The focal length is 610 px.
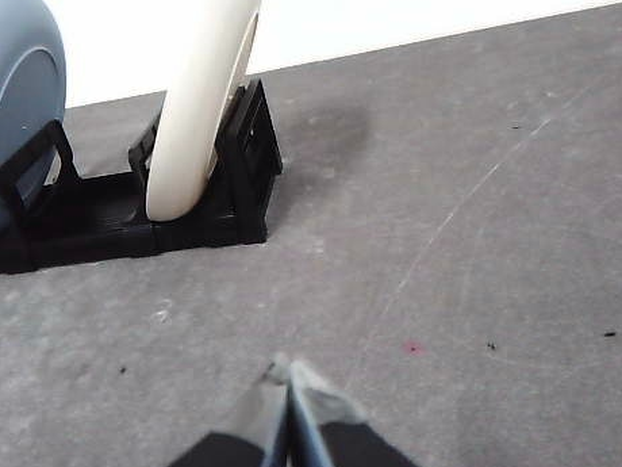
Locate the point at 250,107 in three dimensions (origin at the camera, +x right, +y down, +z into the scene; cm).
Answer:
(-4.2, -8.7, 42.6)

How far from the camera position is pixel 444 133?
507mm

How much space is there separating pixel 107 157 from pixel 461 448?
48.5cm

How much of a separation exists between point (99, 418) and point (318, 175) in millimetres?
259

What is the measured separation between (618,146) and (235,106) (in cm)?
26.3

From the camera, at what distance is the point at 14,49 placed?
0.398m

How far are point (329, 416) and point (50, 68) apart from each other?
0.442m

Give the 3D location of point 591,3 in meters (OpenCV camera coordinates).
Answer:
(0.314, -0.258, 0.710)

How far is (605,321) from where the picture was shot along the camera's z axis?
0.293 m

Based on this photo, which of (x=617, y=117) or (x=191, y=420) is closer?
(x=191, y=420)

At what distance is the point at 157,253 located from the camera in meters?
0.431

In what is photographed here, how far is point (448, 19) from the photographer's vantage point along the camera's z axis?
72.9 centimetres

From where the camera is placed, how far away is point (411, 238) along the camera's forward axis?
0.385 metres

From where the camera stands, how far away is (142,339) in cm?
35.0

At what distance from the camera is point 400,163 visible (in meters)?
0.478

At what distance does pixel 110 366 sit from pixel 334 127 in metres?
0.316

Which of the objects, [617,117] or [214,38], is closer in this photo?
[214,38]

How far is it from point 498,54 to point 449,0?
0.402 feet

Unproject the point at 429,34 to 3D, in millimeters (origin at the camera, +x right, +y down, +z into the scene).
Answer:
(139, -235, 739)

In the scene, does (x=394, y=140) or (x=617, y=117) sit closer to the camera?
(x=617, y=117)

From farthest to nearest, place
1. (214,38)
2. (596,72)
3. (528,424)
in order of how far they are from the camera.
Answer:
(596,72), (214,38), (528,424)

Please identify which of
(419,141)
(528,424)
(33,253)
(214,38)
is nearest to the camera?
(528,424)

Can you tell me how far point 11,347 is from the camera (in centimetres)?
36.9
